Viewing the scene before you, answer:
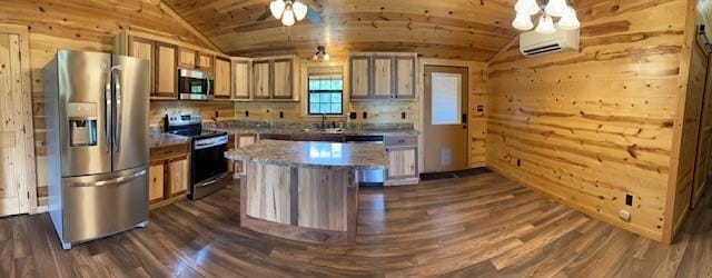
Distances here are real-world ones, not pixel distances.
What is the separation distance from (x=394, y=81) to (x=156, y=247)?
3.69 m

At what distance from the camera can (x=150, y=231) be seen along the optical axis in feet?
10.5

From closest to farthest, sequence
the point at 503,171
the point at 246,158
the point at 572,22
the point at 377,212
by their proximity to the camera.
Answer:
1. the point at 572,22
2. the point at 246,158
3. the point at 377,212
4. the point at 503,171

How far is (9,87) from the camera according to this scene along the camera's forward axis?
11.4 feet

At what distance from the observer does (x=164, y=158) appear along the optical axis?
12.5 feet

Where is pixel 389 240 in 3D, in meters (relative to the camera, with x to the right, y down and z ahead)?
(0.30, 0.91, 3.05)

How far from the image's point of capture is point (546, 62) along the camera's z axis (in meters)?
4.47

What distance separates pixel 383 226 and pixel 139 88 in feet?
8.64

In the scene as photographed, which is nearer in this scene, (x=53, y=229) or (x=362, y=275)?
(x=362, y=275)

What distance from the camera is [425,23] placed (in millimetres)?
4543

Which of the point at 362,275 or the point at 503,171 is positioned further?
the point at 503,171

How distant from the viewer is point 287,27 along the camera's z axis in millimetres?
4805

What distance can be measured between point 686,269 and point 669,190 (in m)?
0.73

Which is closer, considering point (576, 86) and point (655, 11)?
point (655, 11)

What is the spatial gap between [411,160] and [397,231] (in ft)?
6.34

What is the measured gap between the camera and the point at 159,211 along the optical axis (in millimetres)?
3730

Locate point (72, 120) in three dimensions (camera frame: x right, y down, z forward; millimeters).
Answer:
(-2303, -149, 2783)

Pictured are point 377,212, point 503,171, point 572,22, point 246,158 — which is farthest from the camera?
point 503,171

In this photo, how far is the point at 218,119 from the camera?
571 centimetres

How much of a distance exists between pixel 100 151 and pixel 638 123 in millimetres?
4844

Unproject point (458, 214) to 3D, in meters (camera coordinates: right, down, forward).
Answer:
(1.13, 0.82, 3.75)

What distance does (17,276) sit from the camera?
2375 mm

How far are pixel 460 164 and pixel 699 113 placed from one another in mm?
3130
